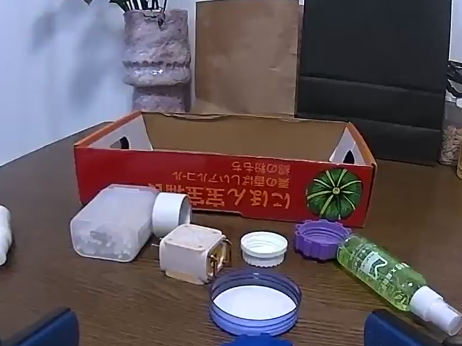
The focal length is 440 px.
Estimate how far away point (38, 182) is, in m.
0.577
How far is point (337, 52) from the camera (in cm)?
69.0
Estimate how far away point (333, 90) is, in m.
0.714
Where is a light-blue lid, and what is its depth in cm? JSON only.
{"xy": [255, 300], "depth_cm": 32.7}
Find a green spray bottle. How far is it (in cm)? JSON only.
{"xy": [389, 279], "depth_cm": 31.9}
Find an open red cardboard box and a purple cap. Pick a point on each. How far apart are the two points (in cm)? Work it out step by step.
Open red cardboard box: at (221, 179), depth ≈ 46.1 cm
Purple cap: at (319, 240), depth ≈ 38.8 cm
Difference in the image plane ≈ 10.7 cm
Depth difference = 46.1 - 38.8 = 7.3 cm
Distance = √(difference in the image plane² + depth difference²) = √(10.7² + 7.3²) = 13.0 cm
